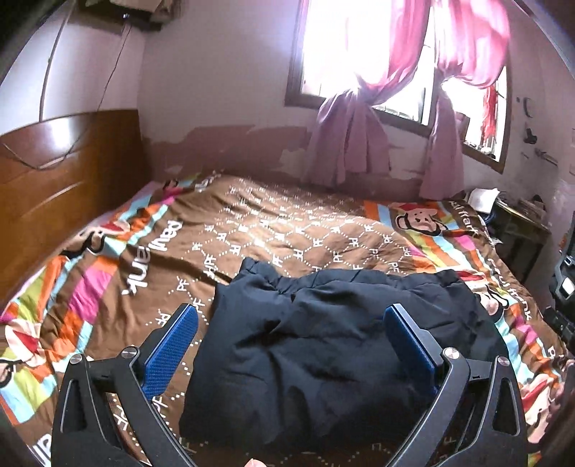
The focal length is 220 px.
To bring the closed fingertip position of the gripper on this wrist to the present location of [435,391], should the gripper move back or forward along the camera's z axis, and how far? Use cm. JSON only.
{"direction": "back", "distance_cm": 7.5}

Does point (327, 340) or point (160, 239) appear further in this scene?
point (160, 239)

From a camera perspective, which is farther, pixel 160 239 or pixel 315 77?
pixel 315 77

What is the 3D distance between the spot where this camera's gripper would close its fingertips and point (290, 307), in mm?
174

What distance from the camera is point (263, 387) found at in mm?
202

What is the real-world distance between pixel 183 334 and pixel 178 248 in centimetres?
51.9

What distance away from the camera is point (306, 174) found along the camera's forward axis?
1.133 meters

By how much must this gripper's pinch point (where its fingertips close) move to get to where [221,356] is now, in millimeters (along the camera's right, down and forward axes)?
(-73, 90, 80)

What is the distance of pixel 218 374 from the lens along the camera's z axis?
0.643ft

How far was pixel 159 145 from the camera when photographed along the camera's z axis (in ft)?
3.493

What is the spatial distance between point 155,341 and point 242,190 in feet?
2.760

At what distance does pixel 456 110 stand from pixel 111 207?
2.092 metres

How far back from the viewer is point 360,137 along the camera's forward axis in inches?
39.57

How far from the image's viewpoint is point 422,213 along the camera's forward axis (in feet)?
3.420

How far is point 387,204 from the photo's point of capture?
3.605 ft

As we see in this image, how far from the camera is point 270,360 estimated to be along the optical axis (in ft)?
0.772

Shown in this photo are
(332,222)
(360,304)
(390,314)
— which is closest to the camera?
(390,314)

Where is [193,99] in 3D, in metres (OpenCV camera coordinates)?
(-0.523, -0.786, 0.950)

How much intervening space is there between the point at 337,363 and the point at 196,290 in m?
0.305

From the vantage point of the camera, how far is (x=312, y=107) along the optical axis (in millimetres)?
1001

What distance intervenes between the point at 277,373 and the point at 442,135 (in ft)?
4.737

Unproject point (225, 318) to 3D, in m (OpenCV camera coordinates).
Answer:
(-0.076, 0.093, 0.250)

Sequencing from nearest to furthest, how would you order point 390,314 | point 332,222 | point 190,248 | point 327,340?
point 390,314, point 327,340, point 190,248, point 332,222

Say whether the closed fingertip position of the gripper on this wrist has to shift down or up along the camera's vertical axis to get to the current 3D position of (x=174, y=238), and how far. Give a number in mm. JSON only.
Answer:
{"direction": "up", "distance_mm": 47}

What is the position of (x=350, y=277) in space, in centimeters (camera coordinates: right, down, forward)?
(10.3, 5.7, 35.1)

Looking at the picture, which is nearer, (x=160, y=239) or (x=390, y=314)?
(x=390, y=314)

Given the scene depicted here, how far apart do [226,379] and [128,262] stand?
0.452 metres
